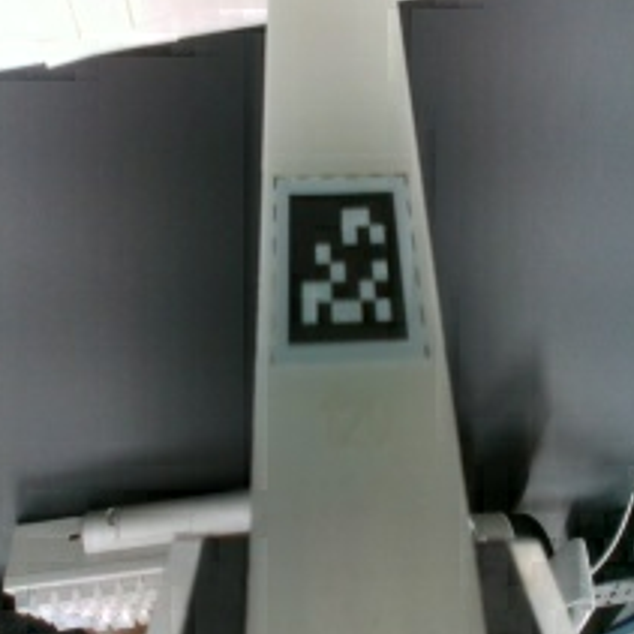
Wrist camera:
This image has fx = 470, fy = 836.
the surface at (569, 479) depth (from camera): 44.4 centimetres
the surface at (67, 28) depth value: 17.3 centimetres
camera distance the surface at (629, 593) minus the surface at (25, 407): 14.5 centimetres
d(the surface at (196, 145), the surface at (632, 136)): 22.9 centimetres
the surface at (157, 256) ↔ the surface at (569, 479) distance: 38.4 centimetres
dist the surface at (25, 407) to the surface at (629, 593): 56.0 centimetres
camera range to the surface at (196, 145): 23.9 centimetres
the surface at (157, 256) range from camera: 27.5 centimetres
